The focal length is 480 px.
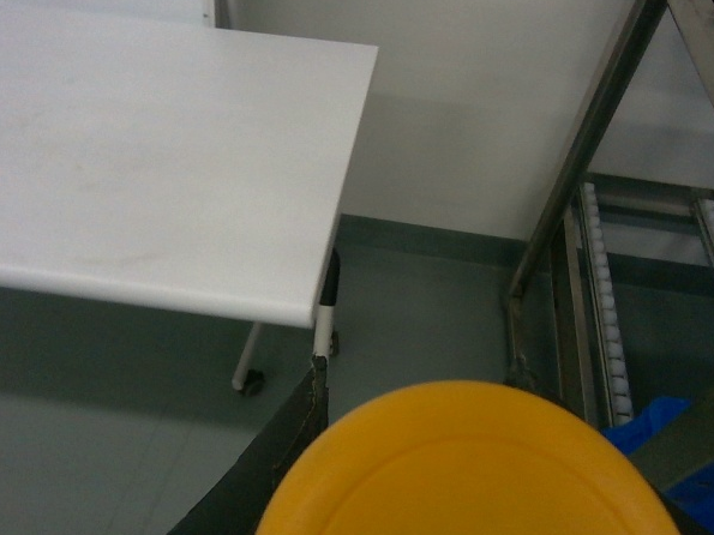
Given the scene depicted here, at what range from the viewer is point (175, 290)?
0.375 m

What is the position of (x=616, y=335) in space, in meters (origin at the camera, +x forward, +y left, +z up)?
(0.922, -0.508, -0.133)

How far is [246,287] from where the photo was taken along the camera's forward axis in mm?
380

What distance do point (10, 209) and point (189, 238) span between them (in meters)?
0.163

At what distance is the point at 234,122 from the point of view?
0.546 m

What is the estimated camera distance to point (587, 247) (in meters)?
1.033

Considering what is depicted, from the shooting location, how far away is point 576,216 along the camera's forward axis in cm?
109.6

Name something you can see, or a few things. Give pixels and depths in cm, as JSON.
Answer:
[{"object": "yellow button", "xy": [472, 478], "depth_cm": 5.9}]

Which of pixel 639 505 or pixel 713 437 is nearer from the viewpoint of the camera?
pixel 639 505

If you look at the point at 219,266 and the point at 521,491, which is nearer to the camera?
the point at 521,491

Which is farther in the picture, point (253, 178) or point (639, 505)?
point (253, 178)

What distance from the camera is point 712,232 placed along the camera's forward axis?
105.5 centimetres

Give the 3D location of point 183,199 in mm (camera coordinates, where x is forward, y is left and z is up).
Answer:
(448, 160, 62)

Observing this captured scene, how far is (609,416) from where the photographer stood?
2.784 feet

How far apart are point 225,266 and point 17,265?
0.523 ft

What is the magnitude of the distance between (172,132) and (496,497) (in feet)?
1.778

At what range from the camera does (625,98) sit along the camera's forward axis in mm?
1004

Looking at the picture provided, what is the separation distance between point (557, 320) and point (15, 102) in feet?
3.178
